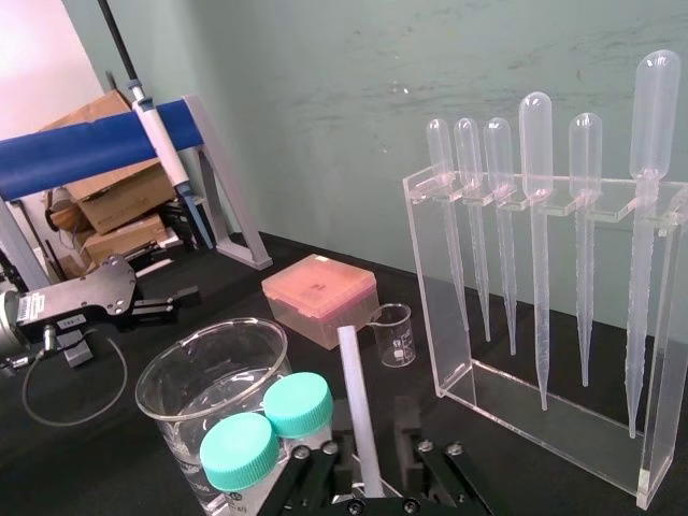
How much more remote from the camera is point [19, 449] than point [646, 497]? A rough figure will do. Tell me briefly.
My estimate is 174 mm.
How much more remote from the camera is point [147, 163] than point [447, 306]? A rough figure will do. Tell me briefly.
My estimate is 1386 mm.
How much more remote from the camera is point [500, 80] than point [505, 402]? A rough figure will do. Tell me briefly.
My estimate is 302 mm.
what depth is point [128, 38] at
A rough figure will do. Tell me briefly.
Point [128, 38] sits about 1657 mm away.
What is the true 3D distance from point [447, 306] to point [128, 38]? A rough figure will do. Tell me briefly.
I'd say 1877 mm.
